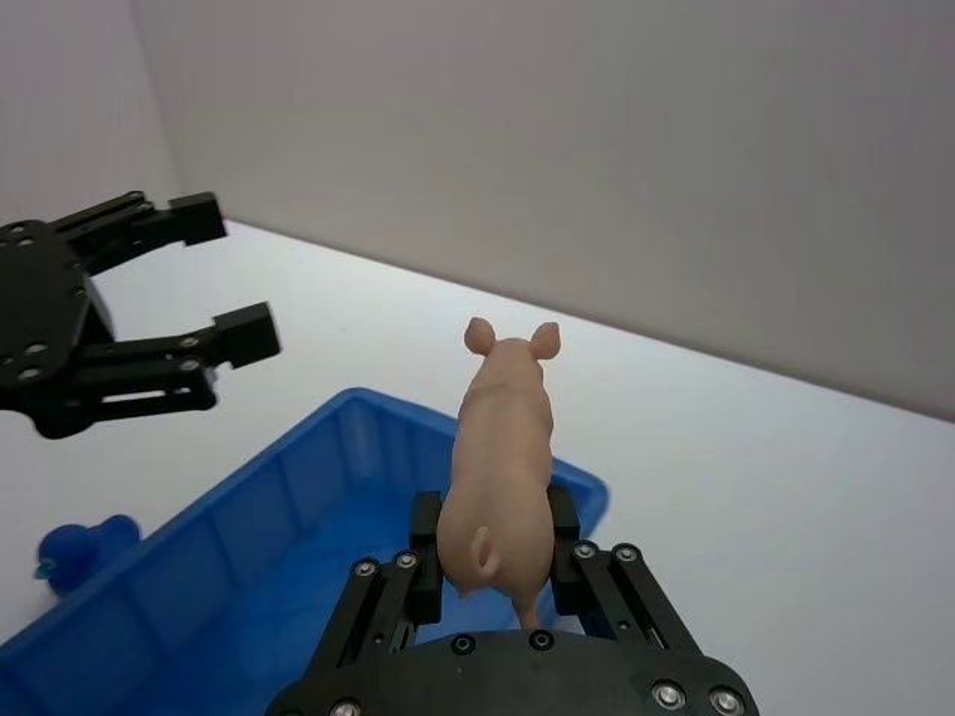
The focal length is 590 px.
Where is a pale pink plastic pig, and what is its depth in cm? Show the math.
Pixel: (500, 449)
Edges: (453, 472), (550, 475)
Span in pixels = sqrt((550 - 453)**2 + (475 - 472)**2) = 97 px
Physical span ~ 2.7 cm
Depth = focal length * physical span / span in pixels = 590 * 2.7 / 97 = 16.4 cm
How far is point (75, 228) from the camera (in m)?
0.213
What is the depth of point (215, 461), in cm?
41.7
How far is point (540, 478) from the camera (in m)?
0.162
